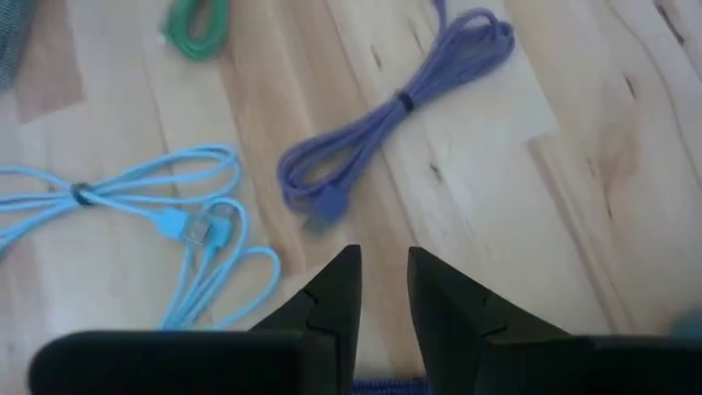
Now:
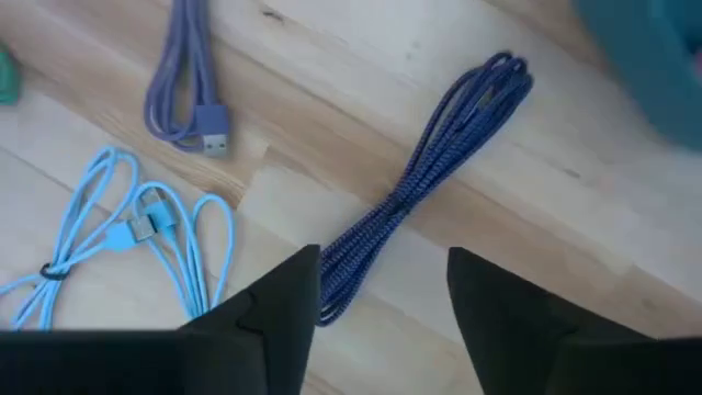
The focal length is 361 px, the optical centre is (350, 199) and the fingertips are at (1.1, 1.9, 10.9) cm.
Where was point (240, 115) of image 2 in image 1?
[352, 215]
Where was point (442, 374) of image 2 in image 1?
out of view
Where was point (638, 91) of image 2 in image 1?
out of view
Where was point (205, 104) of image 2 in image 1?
[337, 187]
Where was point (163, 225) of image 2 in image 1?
[213, 243]
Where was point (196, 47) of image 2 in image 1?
[368, 145]
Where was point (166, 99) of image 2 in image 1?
[310, 159]
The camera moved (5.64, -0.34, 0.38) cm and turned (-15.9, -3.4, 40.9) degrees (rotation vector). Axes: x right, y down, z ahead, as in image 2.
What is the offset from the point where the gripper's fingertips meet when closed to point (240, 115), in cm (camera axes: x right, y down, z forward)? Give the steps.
Match in image 1: (352, 215)
Lens distortion: small
Corrected for the turn = (352, 215) rotated by (15.9, 3.4, -40.9) degrees = (347, 109)
Shift in x = 347 - 240 = 107 px
Pixels from centre = 347 - 350 = -3 px
Depth = (focal length × move right - pixels from centre × move ahead) / shift = (361 × 5.64 - (-3) × 0.38) / 107 = (2036.04 - (-1.14)) / 107 = 2037.18 / 107 = 19.0 cm
Right of the camera = (x - centre x) × depth / focal length = (240 - 350) × 19.0 / 361 = -5.8 cm
Down from the camera = (y - centre y) × depth / focal length = (115 - 199) × 19.0 / 361 = -4.4 cm
Offset = (right, down, depth) - fingertips = (-5.8, -4.4, 19.0) - (1.1, 1.9, 10.9) = (-6.9, -6.3, 8.1) cm
If I closed now, would that point be between the fingertips? no
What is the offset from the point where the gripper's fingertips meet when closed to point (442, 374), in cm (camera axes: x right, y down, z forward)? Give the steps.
Match in image 1: out of view, so can't triangulate
Depth by eye ≈ 18.6 cm
Right of the camera = (x - centre x) × depth / focal length = (442 - 350) × 18.6 / 361 = 4.7 cm
Down from the camera = (y - centre y) × depth / focal length = (374 - 199) × 18.6 / 361 = 9.0 cm
Offset = (right, down, depth) - fingertips = (4.7, 9.0, 18.6) - (1.1, 1.9, 10.9) = (3.6, 7.1, 7.7) cm
If I closed now, would that point be between the fingertips? no
